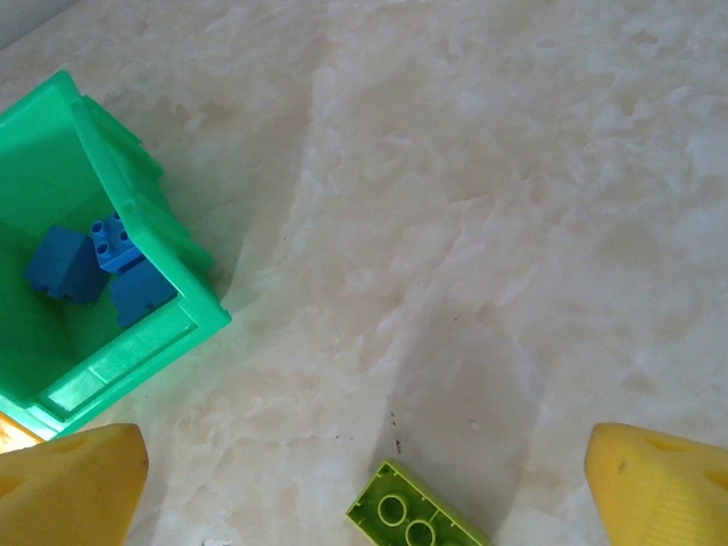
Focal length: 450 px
true distance the loose yellow-green brick at pixel column 415, row 515 to the table at pixel column 512, row 228 ... 15.8 centimetres
pixel column 499, row 400 → pixel column 104, row 291 length ... 26.4 centimetres
relative depth pixel column 503, row 283 wrt the loose yellow-green brick at pixel column 415, row 515 ... 4.0 centimetres
pixel column 126, row 338 distance from viewpoint ... 23.8 centimetres
pixel column 30, row 329/pixel column 499, row 400 closer to camera ... pixel column 499, row 400
the table at pixel column 512, row 228 distance from lens ... 25.3 centimetres
